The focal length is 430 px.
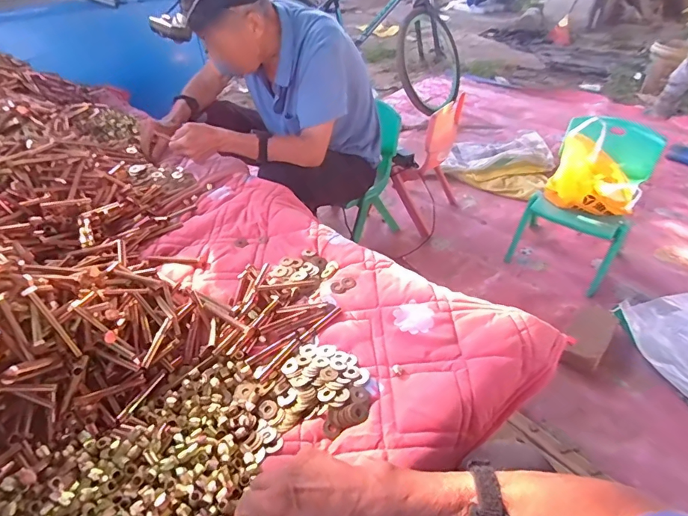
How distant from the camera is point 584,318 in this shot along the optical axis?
55.82 inches

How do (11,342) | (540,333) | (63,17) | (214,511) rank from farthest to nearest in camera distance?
(63,17)
(540,333)
(11,342)
(214,511)

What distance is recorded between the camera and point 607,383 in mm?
1204

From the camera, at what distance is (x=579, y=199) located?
1488 millimetres

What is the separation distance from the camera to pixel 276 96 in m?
1.186

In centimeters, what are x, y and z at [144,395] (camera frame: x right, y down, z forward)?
(-26.2, 18.1, 56.3)

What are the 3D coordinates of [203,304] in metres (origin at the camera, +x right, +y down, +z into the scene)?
(-0.223, 0.074, 0.678)

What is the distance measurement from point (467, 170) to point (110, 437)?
2038 mm

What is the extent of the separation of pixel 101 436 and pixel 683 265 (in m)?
2.062

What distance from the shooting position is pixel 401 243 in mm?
1772

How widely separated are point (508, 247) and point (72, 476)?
61.79 inches

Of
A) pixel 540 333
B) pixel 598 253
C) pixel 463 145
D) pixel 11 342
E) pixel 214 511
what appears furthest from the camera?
pixel 463 145

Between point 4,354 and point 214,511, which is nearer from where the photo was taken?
point 214,511

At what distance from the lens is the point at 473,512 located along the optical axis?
0.397 meters

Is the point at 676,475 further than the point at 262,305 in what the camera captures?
Yes

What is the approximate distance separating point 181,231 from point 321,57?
60.6 centimetres

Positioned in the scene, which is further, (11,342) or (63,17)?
(63,17)

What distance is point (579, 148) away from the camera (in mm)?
1424

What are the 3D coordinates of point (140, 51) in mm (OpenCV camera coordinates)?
(-790, -798, 1658)

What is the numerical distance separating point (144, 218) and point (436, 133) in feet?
3.518

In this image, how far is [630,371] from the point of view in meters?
1.263

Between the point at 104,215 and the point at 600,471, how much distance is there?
1.249m

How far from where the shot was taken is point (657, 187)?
232.8 cm
